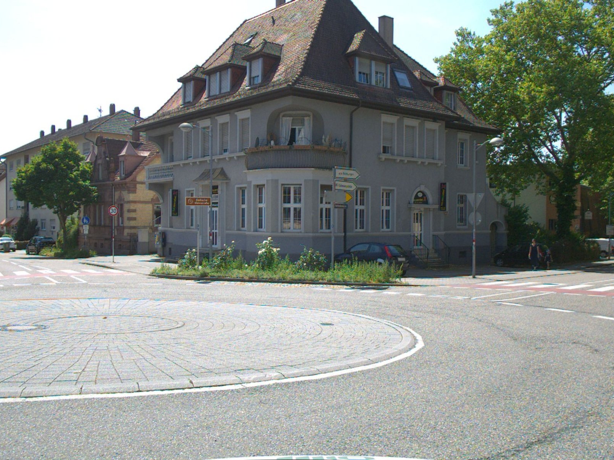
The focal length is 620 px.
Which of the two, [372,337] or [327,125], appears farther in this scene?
[327,125]

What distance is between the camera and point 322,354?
24.9 feet

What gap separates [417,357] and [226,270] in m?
15.4

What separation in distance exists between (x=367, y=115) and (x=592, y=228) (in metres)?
57.6

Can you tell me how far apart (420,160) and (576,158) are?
53.3 feet

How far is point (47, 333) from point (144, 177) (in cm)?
4063

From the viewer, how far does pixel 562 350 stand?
28.8 feet

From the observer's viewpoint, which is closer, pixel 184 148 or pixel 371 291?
pixel 371 291

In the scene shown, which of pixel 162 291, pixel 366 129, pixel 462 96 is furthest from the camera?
pixel 462 96

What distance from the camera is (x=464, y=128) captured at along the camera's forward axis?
4038cm

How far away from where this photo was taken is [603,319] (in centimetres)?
1238

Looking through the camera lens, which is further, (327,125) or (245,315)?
(327,125)

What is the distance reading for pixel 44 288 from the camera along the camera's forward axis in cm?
1778

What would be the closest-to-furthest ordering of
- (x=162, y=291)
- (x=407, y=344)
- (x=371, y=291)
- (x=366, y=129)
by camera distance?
1. (x=407, y=344)
2. (x=162, y=291)
3. (x=371, y=291)
4. (x=366, y=129)

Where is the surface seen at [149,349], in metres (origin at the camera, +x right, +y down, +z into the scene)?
(-1.96, 1.42, 7.68)

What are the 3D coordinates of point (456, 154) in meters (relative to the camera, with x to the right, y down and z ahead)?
(9.60, -4.65, 40.17)

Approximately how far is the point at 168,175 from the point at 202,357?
111ft

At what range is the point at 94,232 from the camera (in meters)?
52.5

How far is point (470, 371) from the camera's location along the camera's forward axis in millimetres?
7019

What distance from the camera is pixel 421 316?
41.0 feet

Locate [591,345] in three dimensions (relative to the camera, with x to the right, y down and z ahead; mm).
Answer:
(4219, 1627, 9282)

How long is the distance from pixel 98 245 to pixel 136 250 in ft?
20.4

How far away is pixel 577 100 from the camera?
43.5m
